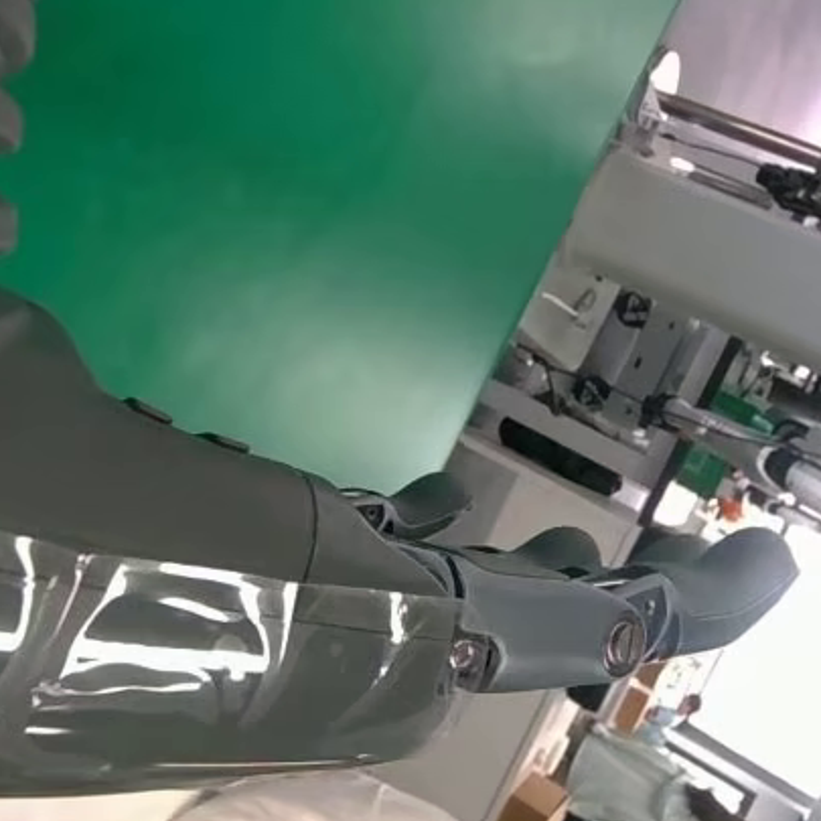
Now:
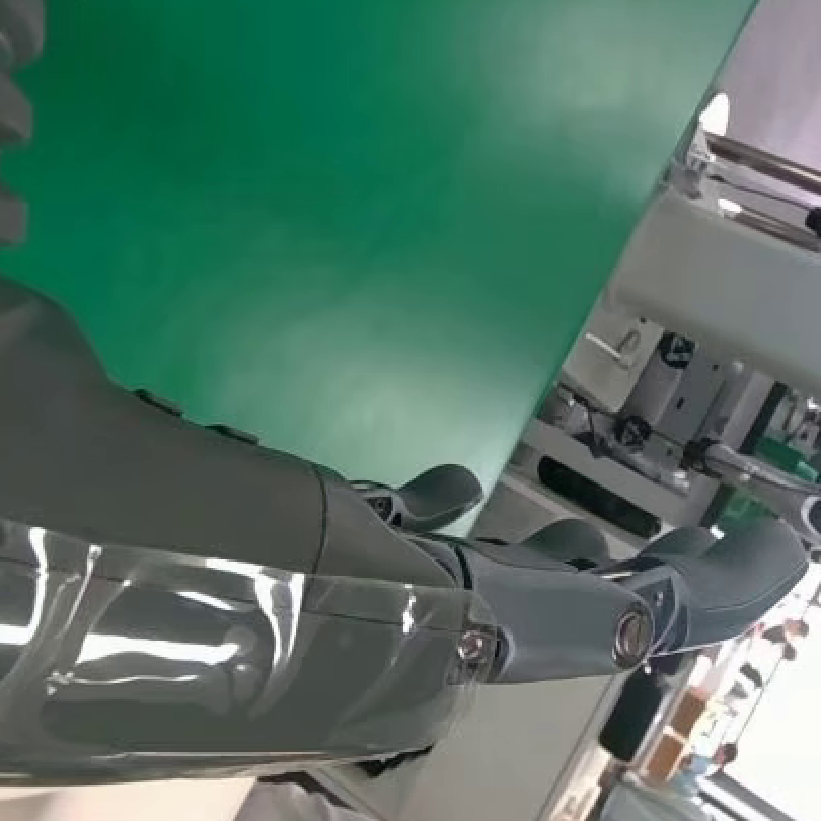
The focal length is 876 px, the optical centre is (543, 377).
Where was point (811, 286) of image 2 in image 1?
[763, 242]
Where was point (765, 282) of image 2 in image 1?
[717, 238]
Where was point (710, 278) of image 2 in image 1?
[664, 236]
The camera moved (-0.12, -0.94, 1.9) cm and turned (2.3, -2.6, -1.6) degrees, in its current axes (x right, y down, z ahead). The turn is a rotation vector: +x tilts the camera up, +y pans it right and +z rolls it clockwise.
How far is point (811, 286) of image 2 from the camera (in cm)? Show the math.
Same point in image 1: (763, 242)
Lens distortion: small
Corrected for the turn = (763, 242) rotated by (-2.3, 2.6, 1.6) degrees = (808, 283)
Disparity in x = 808 - 811 = -3 px, too small to triangulate
Depth by eye ≈ 147.0 cm
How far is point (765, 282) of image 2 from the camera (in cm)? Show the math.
Same point in image 1: (717, 238)
Lens distortion: small
Corrected for the turn = (717, 238) rotated by (-2.3, 2.6, 1.6) degrees = (761, 278)
Disparity in x = 761 - 765 = -4 px, too small to triangulate
Depth by eye ≈ 149.3 cm
